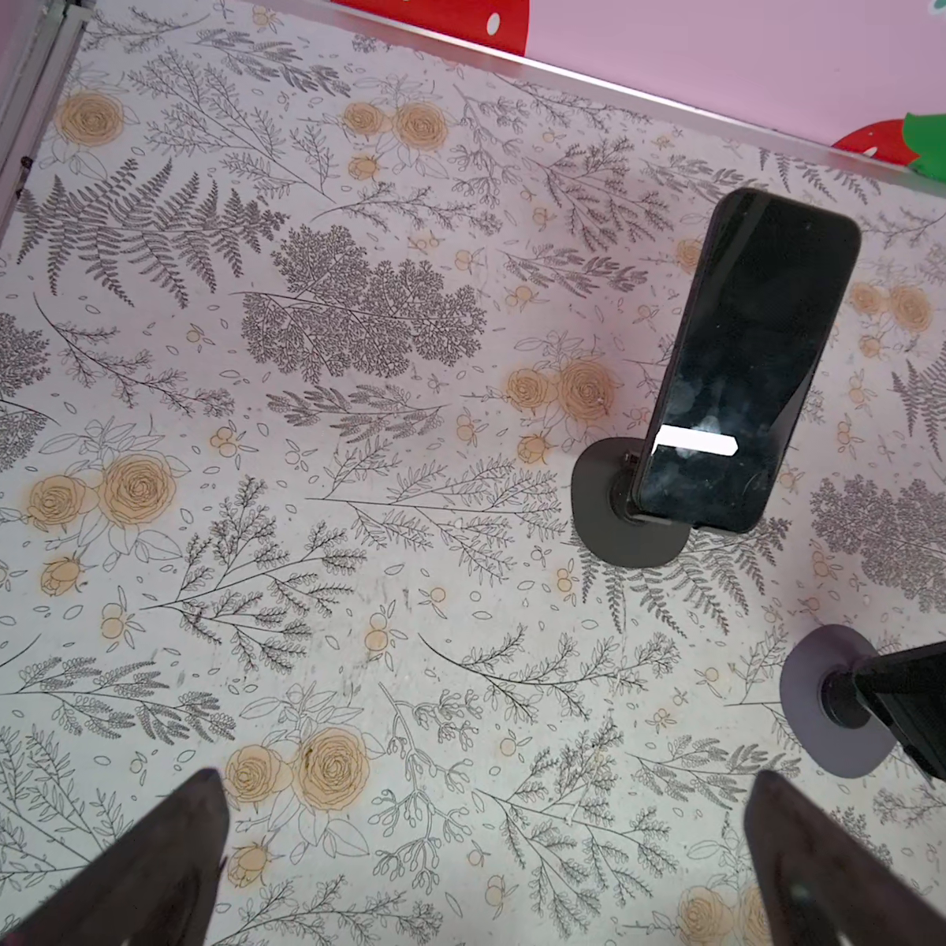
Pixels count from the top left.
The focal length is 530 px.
Prompt: Which gripper side, right or left, should face the dark phone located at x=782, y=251 for a sideways push, as the camera sees it?
Response: right

Prompt: Cropping away the half of the image with the dark phone, which half would be kept, right or left?
Response: left

Prompt: Should a rope on the round-based stand located at x=635, y=543 be pulled leftwards to centre it in the frame?
Response: yes

